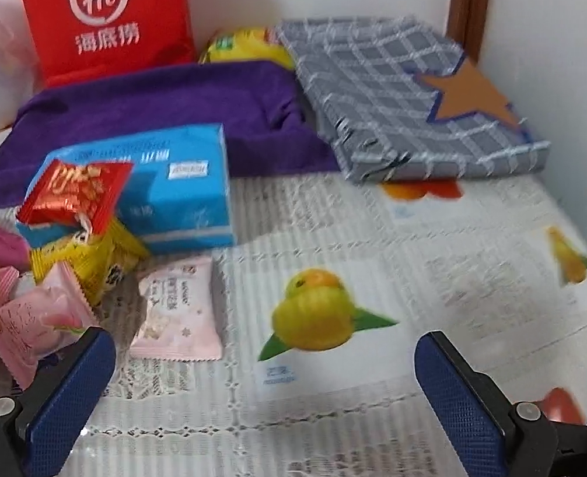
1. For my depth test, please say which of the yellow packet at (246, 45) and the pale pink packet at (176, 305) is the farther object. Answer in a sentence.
Between the yellow packet at (246, 45) and the pale pink packet at (176, 305), the more distant from the lens is the yellow packet.
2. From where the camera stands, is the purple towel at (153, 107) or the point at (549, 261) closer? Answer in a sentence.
Between the purple towel at (153, 107) and the point at (549, 261), the one that comes first in depth is the point at (549, 261).
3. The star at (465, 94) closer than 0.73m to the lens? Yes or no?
Yes
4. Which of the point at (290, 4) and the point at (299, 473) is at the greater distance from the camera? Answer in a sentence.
Checking the point at (290, 4) against the point at (299, 473), the farther from the camera turns out to be the point at (290, 4).
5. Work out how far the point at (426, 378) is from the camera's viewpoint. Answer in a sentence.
From where the picture was taken, the point at (426, 378) is about 0.099m away.
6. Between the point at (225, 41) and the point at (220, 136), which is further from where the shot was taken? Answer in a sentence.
Of the point at (220, 136) and the point at (225, 41), the more remote from the camera is the point at (225, 41).
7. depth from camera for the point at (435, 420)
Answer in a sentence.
The camera depth at the point at (435, 420) is 0.174m.
